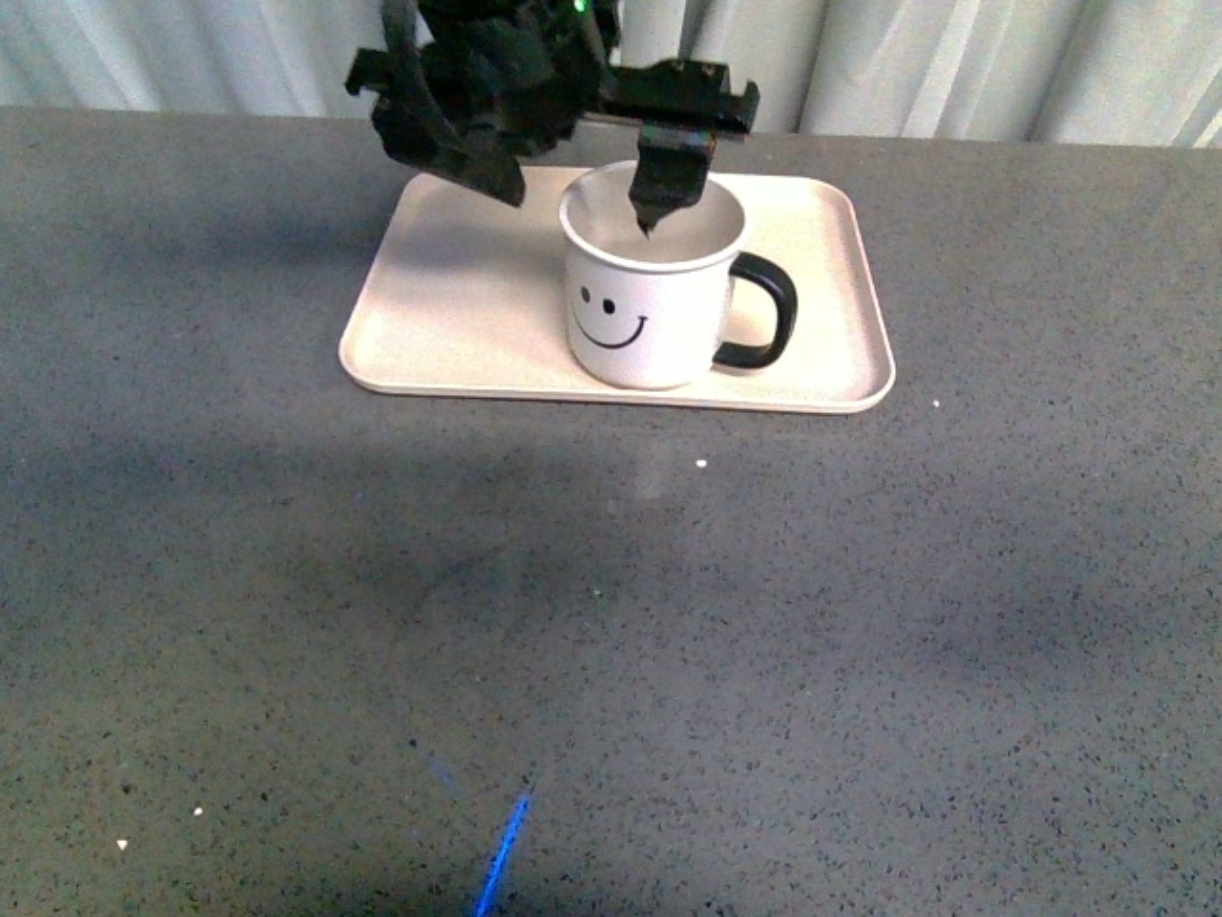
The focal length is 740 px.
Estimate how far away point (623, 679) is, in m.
0.32
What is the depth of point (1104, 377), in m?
0.44
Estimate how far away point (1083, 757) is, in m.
0.30
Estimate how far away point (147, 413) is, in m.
0.41
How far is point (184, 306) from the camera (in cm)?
46.1
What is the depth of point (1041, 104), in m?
0.62
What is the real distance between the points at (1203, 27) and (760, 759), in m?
0.60
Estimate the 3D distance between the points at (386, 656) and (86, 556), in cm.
15.6
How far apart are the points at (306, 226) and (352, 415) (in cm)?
20.0
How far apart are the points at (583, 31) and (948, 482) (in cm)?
27.3
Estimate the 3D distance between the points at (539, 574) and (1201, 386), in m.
0.40
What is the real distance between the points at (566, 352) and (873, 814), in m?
0.28
